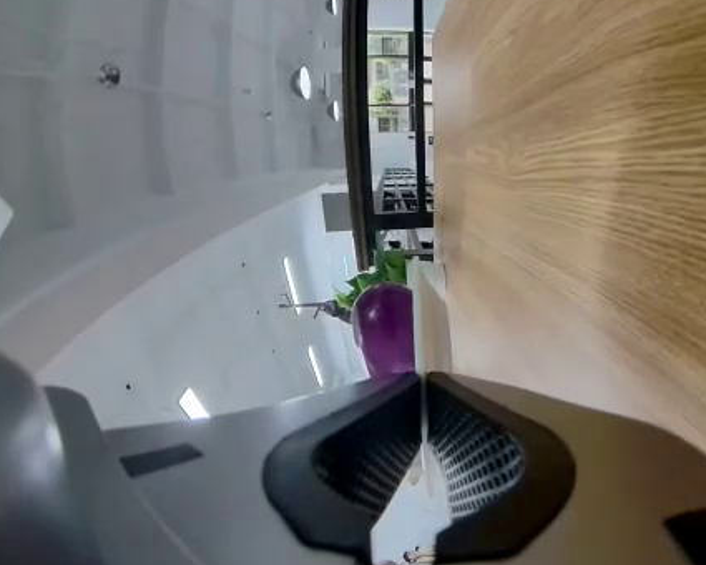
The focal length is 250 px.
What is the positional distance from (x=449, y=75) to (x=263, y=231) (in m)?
5.633

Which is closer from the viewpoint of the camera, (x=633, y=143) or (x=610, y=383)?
(x=633, y=143)

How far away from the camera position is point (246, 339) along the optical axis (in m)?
4.766

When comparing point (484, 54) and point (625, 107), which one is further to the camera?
point (484, 54)

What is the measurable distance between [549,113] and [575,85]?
0.038 m

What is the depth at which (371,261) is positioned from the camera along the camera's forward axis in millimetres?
897

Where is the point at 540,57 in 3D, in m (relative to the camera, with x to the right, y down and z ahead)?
(0.140, -0.184, 0.116)

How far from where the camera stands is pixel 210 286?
3875mm

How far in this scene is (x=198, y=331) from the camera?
355.9 centimetres

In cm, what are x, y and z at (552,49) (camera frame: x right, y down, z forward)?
(13.8, -17.6, 10.0)

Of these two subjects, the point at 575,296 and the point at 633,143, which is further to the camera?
the point at 575,296

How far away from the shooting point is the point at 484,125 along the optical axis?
256 millimetres

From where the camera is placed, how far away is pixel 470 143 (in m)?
0.317

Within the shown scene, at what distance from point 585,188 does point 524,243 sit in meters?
0.100

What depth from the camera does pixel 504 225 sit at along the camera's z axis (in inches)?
9.64

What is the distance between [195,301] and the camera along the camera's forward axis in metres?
3.532

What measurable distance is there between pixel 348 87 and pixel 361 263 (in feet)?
1.919

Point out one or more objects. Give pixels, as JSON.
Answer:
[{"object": "eggplant", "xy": [381, 323]}]
